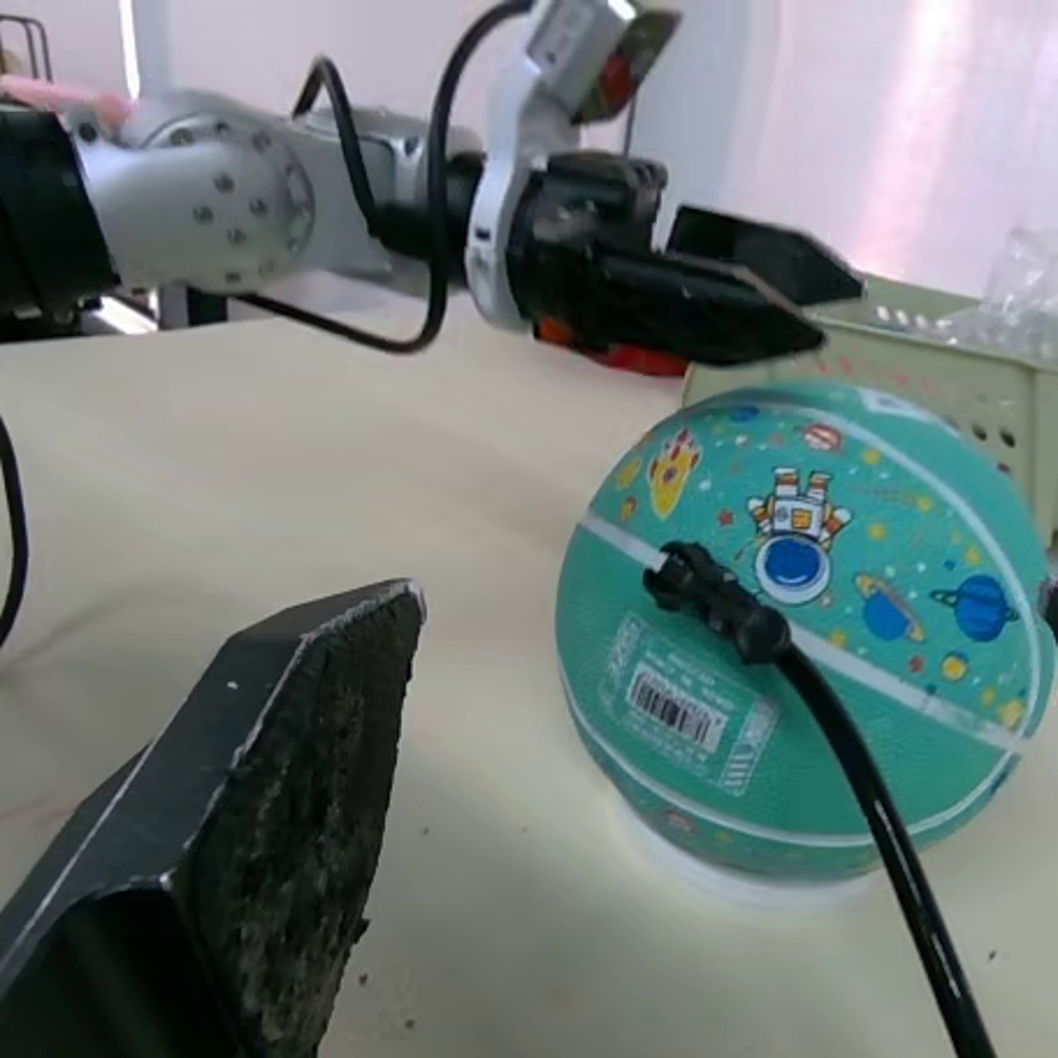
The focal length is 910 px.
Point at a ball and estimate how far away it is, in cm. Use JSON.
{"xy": [864, 520], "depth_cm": 26.4}
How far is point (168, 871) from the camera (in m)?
0.06
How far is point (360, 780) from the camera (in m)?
0.08
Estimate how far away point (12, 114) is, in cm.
27.3
